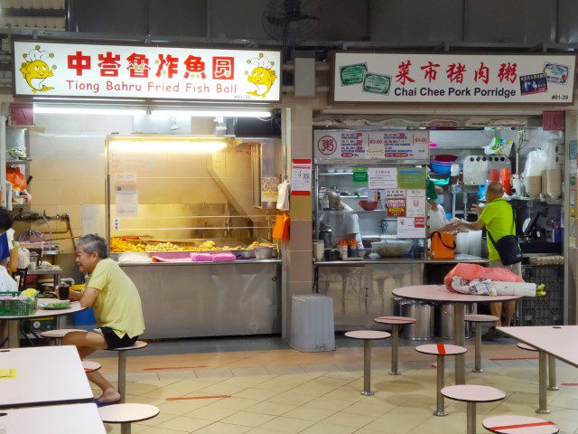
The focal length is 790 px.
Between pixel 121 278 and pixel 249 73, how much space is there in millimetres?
3319

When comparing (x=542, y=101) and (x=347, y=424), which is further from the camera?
(x=542, y=101)

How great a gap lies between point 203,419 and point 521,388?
116 inches

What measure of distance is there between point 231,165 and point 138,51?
2.10 meters

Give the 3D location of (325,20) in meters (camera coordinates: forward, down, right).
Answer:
(9.80, -2.44, 0.45)

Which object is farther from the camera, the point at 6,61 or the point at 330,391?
the point at 6,61

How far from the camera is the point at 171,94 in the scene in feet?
28.4

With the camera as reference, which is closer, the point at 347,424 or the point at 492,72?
the point at 347,424

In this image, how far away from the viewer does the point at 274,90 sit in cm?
886

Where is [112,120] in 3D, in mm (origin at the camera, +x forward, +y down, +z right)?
(11711, -1429, -2624)

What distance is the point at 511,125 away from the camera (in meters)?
9.95

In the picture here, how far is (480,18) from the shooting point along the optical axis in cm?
998

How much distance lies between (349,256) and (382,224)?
67 cm

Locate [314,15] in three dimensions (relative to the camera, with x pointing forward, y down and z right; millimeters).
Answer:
(9719, -2478, 317)

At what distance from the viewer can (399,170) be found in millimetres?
9898

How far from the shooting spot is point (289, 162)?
366 inches

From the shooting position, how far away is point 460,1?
993 cm

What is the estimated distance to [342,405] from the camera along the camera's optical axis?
6672 mm

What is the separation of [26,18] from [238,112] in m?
3.91

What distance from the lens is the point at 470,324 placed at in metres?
9.88

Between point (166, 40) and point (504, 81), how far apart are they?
3.95 metres

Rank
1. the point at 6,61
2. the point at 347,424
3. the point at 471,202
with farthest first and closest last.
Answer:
1. the point at 471,202
2. the point at 6,61
3. the point at 347,424

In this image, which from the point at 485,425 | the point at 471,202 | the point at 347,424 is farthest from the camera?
the point at 471,202
